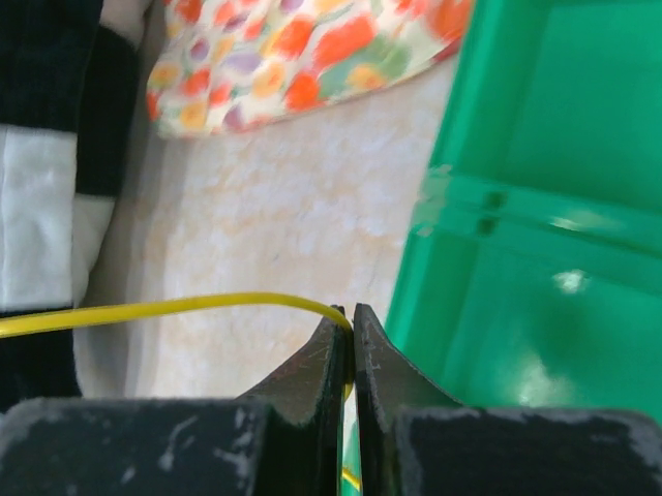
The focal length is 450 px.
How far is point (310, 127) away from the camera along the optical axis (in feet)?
1.030

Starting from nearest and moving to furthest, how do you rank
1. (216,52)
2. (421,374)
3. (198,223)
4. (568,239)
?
(421,374)
(568,239)
(216,52)
(198,223)

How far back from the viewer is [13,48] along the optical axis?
0.346m

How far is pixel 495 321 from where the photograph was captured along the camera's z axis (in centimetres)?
22.2

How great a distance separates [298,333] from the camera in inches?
12.24

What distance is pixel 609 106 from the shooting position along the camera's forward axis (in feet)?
0.638

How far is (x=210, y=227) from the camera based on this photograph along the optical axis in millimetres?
379

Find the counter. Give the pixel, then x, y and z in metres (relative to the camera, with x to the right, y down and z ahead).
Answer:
(267, 227), at (-0.046, -0.015, 0.337)

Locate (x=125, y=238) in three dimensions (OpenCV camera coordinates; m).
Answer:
(-0.205, -0.010, 0.463)

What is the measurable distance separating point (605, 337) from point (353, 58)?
20.4cm

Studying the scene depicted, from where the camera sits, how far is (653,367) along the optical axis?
0.179 m

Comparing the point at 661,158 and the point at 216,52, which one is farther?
the point at 216,52

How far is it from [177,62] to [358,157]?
21.2 centimetres

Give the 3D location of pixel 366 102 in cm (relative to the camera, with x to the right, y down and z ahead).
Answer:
(2.3, -9.3, 28.5)

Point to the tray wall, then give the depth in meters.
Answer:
[422, 300], 0.207 meters

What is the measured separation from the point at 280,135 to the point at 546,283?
8.36 inches

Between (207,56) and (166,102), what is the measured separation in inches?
2.05

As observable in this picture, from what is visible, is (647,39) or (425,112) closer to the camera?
(647,39)

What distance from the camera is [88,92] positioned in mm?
403
